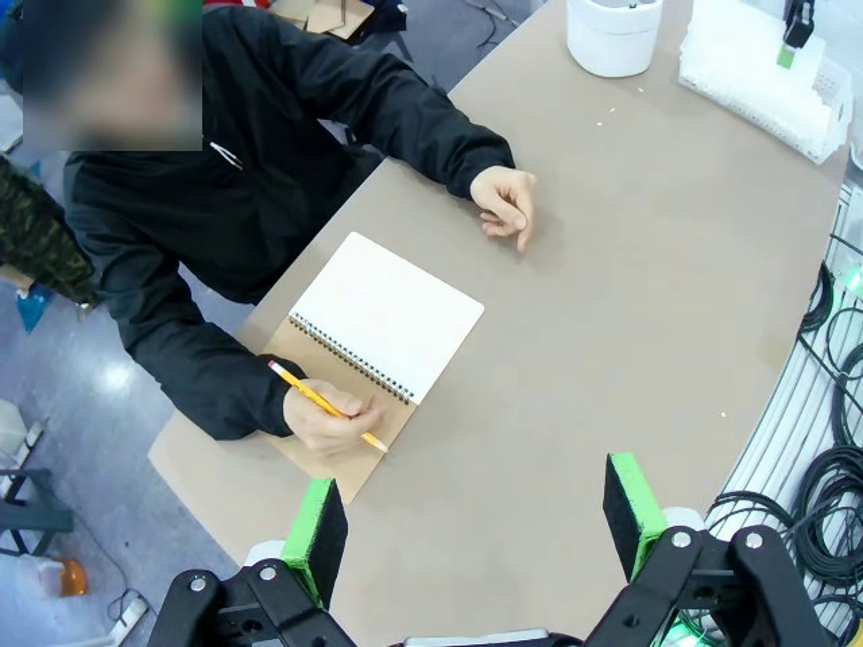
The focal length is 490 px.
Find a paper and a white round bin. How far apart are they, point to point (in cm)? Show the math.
Paper: at (384, 309), depth ≈ 59.1 cm
White round bin: at (610, 33), depth ≈ 56.4 cm
Gap across the image ≈ 49.8 cm
Depth gap = 59.1 - 56.4 = 2.7 cm
Straight-line distance = √(gap across the image² + depth gap²) = √(49.8² + 2.7²) = 49.9 cm
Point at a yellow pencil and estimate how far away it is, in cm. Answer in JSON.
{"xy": [277, 367], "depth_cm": 52.7}
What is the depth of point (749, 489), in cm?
57.4
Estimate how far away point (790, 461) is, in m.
0.571
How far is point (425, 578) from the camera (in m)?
0.489
